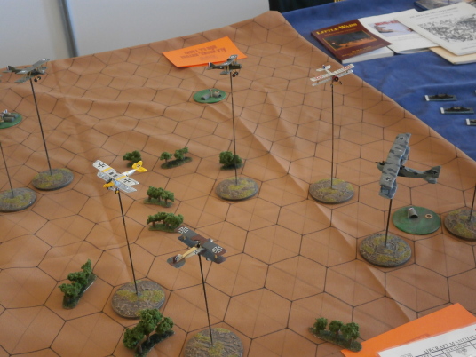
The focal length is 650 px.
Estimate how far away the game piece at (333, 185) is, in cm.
89.5
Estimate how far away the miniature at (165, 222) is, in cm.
88.8
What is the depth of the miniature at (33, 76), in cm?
97.1
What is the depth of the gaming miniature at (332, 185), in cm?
89.5
